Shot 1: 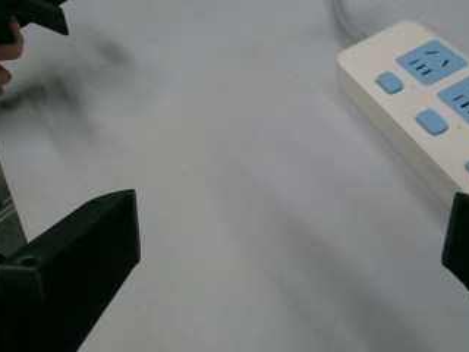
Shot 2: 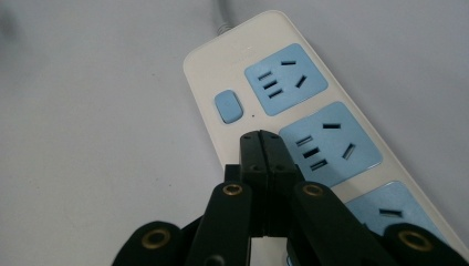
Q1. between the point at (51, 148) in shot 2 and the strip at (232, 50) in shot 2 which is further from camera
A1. point at (51, 148) in shot 2

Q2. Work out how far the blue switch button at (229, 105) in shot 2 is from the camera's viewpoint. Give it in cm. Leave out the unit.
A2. 13

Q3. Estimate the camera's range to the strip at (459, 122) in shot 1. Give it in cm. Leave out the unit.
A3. 18

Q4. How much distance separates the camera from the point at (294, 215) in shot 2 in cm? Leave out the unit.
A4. 7

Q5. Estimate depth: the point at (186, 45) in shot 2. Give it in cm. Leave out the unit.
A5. 19

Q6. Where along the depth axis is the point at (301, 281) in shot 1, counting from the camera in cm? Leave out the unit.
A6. 19

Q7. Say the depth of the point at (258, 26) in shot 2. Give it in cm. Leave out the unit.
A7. 14

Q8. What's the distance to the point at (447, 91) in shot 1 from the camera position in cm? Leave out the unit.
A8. 19

